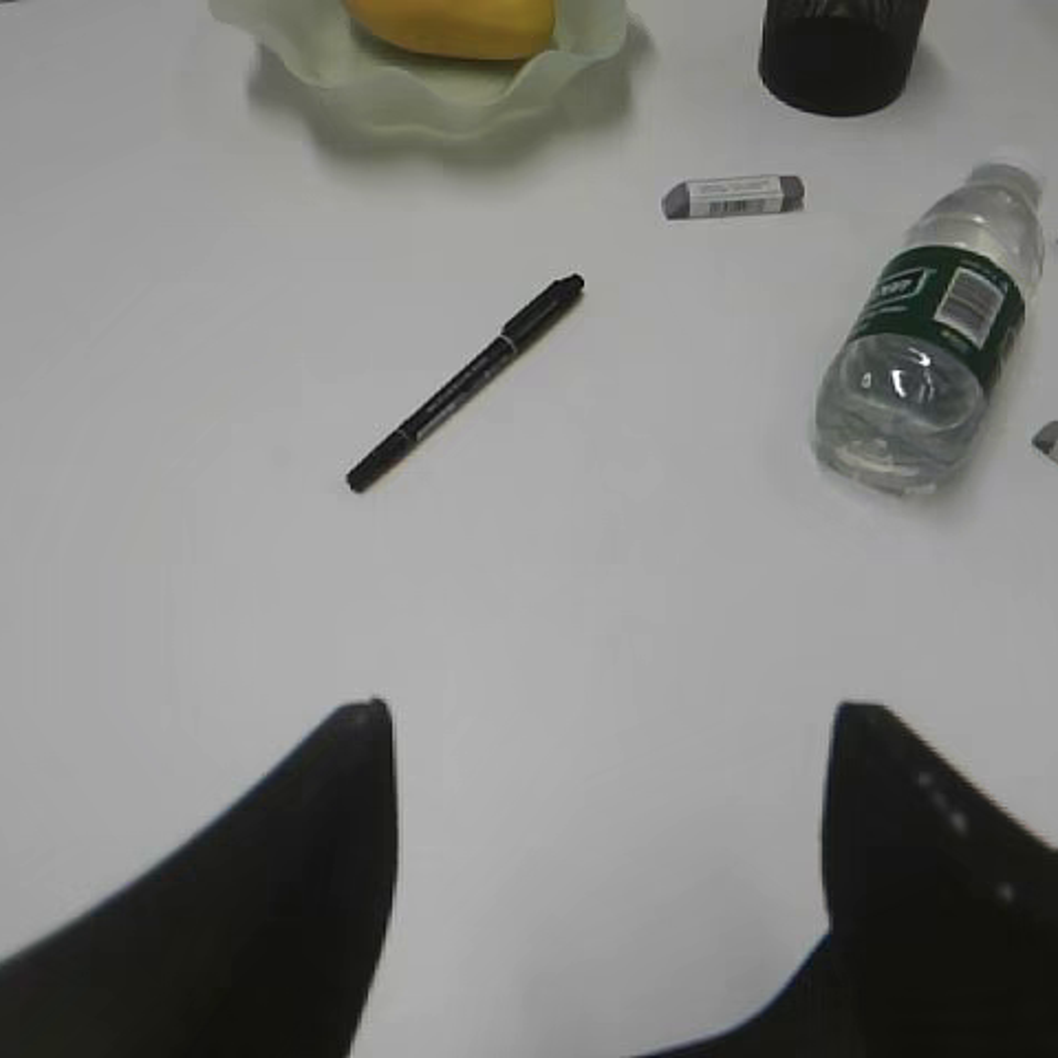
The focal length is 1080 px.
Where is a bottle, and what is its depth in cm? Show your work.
Location: (904, 395)
Endpoints: (873, 294), (1008, 348)
Size in the image = √((1008 − 873)² + (348 − 294)²) = 145 px
Actual size ≈ 5.3 cm
Distance = focal length × actual size / size in the image = 1080 × 5.3 / 145 = 39.5 cm
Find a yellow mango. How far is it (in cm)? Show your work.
Location: (459, 31)
Endpoints: (366, 29), (552, 29)
Size in the image = 552 − 366 = 186 px
Actual size ≈ 9.6 cm
Distance = focal length × actual size / size in the image = 1080 × 9.6 / 186 = 55.7 cm
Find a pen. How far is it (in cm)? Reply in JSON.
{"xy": [532, 320], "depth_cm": 46.2}
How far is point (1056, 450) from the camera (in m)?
0.429
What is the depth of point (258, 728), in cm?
36.6
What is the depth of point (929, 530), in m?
0.413
